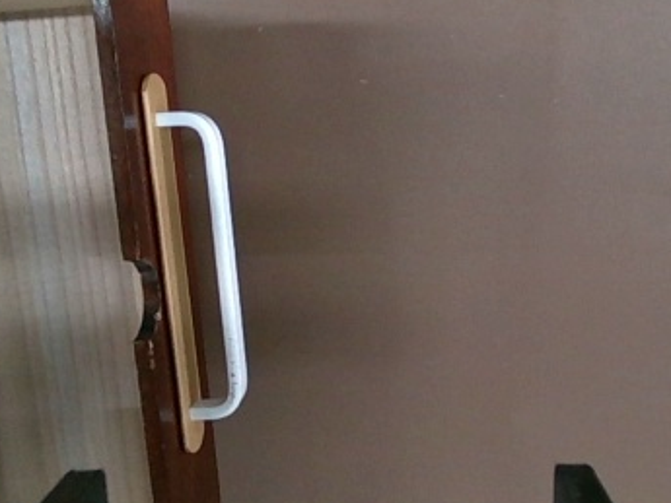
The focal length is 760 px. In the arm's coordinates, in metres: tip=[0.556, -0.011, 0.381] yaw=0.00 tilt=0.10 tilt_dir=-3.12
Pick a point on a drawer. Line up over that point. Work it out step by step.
Drawer: pixel (14, 268)
Where the gripper would land: (414, 185)
Error right in the image ≈ -0.211 m
Error up in the image ≈ -0.024 m
Image right, in the arm's axes = (cos(yaw), sin(yaw)) = (cos(0.00), sin(0.00)) = (1.000, 0.000)
Image up, in the arm's axes = (-sin(yaw), cos(yaw)) = (0.000, 1.000)
Move = error right × image right + error up × image up = -0.211 × (1.000, 0.000) + (-0.024) × (0.000, 1.000) = (-0.211, -0.024) m
Target = tip + move = (0.556, -0.011) + (-0.211, -0.024) = (0.345, -0.035) m
Distance to move = √((-0.211)² + (-0.024)²) = 0.212 m
Lined up before moving (within 0.02 m)? 0.212 ≥ 0.02, so no
